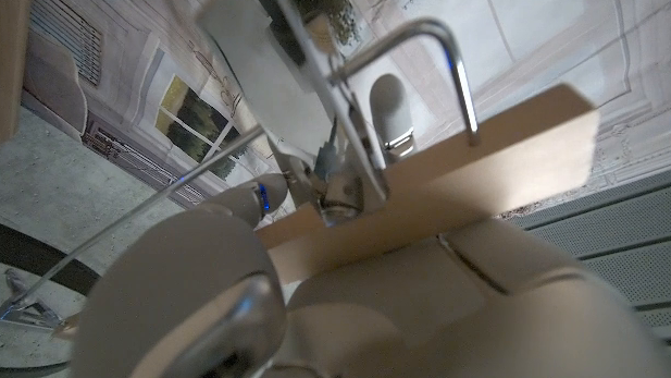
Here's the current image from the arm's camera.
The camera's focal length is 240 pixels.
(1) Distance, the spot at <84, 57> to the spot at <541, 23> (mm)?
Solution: ~777mm
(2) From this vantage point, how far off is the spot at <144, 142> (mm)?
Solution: ~604mm
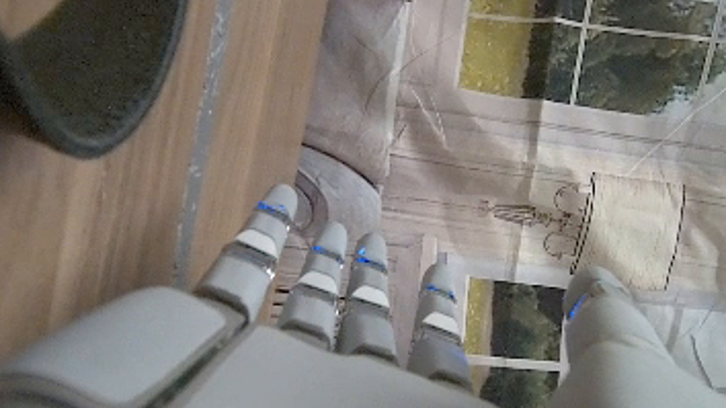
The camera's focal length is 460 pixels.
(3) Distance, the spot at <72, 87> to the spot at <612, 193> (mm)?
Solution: ~508mm
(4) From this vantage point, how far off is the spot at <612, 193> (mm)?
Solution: ~485mm
